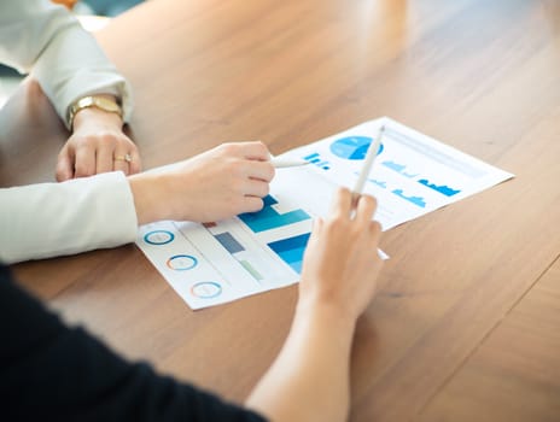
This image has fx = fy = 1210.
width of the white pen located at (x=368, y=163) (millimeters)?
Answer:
Somewhere near 8 millimeters.
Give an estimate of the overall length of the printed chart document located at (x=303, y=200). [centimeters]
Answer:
It's 30.2 centimeters long.
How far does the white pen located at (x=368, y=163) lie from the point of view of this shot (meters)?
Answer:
It's 1.033 meters away.
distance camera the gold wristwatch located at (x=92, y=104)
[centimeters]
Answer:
Approximately 127.6 centimeters.
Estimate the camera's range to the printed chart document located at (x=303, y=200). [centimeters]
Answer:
About 114.5 centimeters.
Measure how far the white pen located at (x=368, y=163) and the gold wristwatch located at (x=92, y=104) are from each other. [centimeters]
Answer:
About 37.4 centimeters apart.
